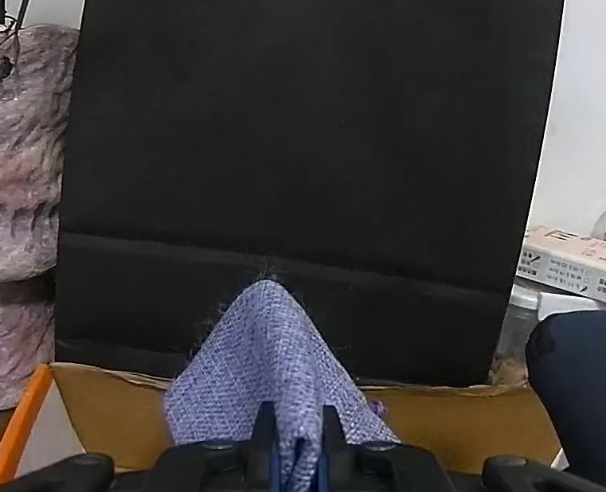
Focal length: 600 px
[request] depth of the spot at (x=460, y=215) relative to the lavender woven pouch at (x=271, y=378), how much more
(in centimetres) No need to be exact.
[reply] It's 17 centimetres farther away.
